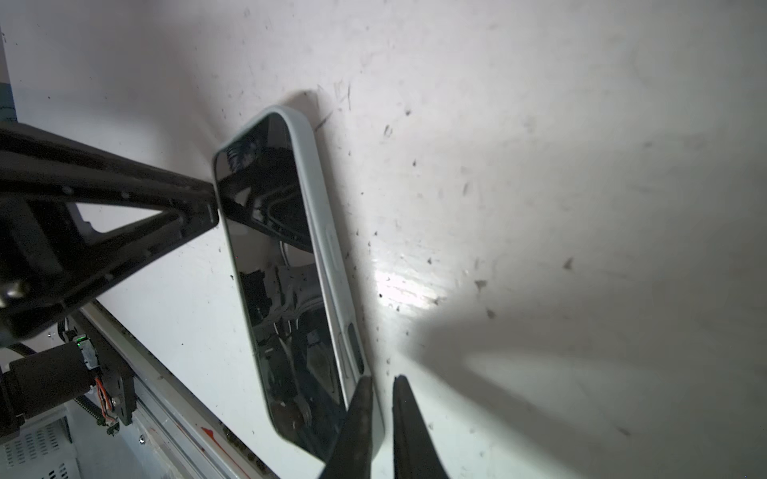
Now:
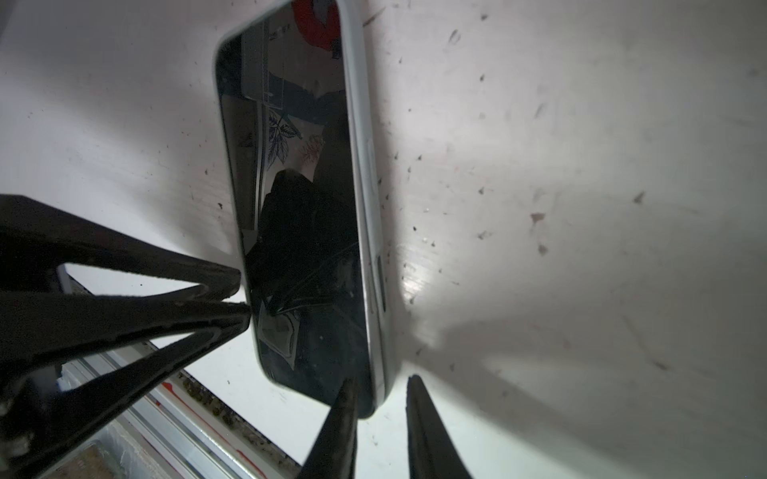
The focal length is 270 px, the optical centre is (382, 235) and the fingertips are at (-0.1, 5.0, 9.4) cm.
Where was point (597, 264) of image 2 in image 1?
[541, 326]
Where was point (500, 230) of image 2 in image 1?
[451, 296]
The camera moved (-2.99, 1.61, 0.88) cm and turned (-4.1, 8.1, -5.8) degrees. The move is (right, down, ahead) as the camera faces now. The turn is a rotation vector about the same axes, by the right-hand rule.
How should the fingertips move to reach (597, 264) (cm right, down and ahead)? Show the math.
Same point in image 1: (541, 326)
Lens distortion: small
Without the rotation = (541, 326) rotated by (4.1, -8.1, 5.8) degrees = (483, 312)
Parallax in x = 483 - 597 = -114 px
Pixels from centre = 483 - 382 = 101 px
Depth = (focal length * move right - pixels from centre * move ahead) / parallax = (270 * (-2.99) - 101 * 0.88) / (-114) = (-807.3 - 88.88) / (-114) = -896.18 / (-114) = 7.9 cm
Right of the camera = (x - centre x) * depth / focal length = (597 - 382) * 7.9 / 270 = 6.3 cm
Down from the camera = (y - centre y) * depth / focal length = (264 - 235) * 7.9 / 270 = 0.8 cm
Offset = (right, down, depth) - fingertips = (6.3, 0.8, 7.9) - (-0.1, 5.0, 9.4) = (6.4, -4.2, -1.5) cm
Between the fingers? no
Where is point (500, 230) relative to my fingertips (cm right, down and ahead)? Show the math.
Same point in image 1: (451, 296)
Lens distortion: small
Without the rotation = (451, 296) rotated by (4.1, -8.1, 5.8) degrees = (406, 279)
Parallax in x = 406 - 500 = -94 px
Pixels from centre = 406 - 382 = 24 px
Depth = (focal length * move right - pixels from centre * move ahead) / parallax = (270 * (-2.99) - 24 * 0.88) / (-94) = (-807.3 - 21.12) / (-94) = -828.42 / (-94) = 8.8 cm
Right of the camera = (x - centre x) * depth / focal length = (500 - 382) * 8.8 / 270 = 3.8 cm
Down from the camera = (y - centre y) * depth / focal length = (230 - 235) * 8.8 / 270 = -0.2 cm
Offset = (right, down, depth) - fingertips = (3.8, -0.2, 8.8) - (-0.1, 5.0, 9.4) = (3.9, -5.2, -0.6) cm
Between the fingers? no
